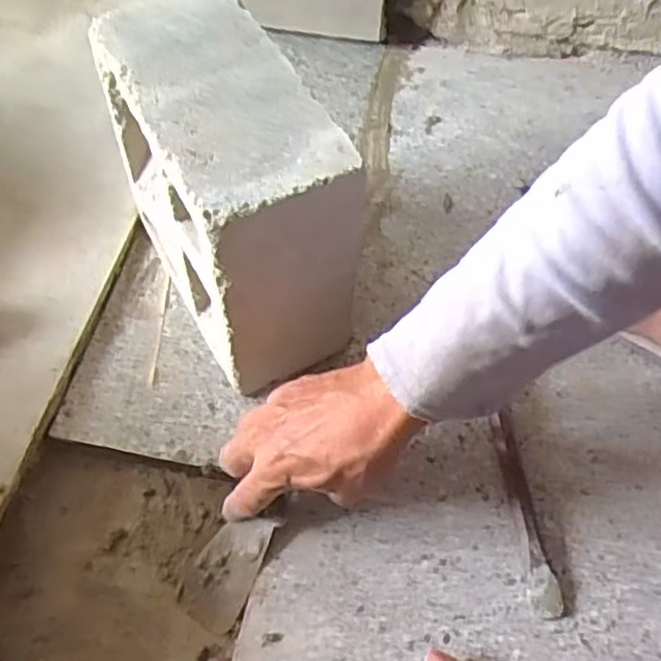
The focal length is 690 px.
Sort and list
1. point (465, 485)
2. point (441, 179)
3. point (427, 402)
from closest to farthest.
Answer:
point (427, 402)
point (465, 485)
point (441, 179)

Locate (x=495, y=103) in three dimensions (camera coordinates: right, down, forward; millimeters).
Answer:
(168, -232, 708)

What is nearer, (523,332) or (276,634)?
(523,332)

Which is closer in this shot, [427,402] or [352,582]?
[427,402]

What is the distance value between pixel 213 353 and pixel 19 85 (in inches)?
14.70

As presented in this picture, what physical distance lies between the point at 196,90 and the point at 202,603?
33.1cm

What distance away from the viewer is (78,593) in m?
0.47

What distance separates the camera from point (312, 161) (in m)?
0.39

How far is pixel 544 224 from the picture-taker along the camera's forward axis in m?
0.32

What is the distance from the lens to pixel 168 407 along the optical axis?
1.709ft

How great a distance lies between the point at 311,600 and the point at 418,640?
0.239ft

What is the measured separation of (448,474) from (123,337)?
273mm

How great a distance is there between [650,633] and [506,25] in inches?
23.03

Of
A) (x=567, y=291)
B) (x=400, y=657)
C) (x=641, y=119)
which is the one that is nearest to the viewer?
(x=641, y=119)

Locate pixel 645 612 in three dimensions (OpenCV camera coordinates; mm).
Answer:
(207, 185, 449)

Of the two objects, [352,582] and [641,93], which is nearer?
[641,93]

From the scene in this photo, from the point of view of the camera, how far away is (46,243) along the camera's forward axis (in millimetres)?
591

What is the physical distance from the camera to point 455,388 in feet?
1.18

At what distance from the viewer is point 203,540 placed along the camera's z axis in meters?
0.49

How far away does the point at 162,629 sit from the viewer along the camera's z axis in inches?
18.06

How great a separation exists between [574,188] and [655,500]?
0.28 m

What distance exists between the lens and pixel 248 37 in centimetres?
44.0

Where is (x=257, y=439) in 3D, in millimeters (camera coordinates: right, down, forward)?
(-44, 66, 419)
